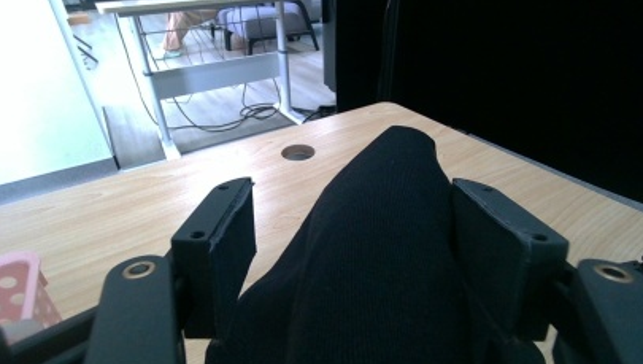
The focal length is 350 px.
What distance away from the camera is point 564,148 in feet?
3.91

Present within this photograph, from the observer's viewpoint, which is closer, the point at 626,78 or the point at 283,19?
the point at 626,78

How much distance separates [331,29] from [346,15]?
53.2 cm

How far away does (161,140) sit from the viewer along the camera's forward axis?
1974mm

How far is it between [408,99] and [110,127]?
181.7cm

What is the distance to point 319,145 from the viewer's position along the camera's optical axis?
1.721ft

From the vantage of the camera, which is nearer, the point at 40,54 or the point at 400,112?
the point at 400,112

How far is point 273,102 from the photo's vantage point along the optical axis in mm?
2422

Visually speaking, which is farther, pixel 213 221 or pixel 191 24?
pixel 191 24

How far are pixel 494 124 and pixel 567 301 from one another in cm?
147.2

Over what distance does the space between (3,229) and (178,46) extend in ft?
12.12

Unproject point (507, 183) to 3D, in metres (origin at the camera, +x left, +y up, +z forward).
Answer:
(-0.233, -0.002, 0.431)

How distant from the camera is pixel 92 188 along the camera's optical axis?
1.443 ft

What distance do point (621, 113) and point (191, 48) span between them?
369.3 centimetres

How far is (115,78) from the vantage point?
2.96 metres

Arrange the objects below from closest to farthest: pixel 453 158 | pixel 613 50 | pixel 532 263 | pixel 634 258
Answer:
pixel 532 263 < pixel 634 258 < pixel 453 158 < pixel 613 50

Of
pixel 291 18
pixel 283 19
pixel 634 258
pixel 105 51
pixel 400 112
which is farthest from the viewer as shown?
pixel 105 51

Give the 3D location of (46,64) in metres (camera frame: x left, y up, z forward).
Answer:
(1.128, 0.483, 1.406)

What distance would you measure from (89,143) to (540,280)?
1936 mm

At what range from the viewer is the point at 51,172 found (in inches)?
61.99

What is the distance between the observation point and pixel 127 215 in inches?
15.45

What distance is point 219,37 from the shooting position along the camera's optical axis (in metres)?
4.08

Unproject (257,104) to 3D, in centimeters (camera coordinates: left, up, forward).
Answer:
(43.9, 53.9, 238.6)
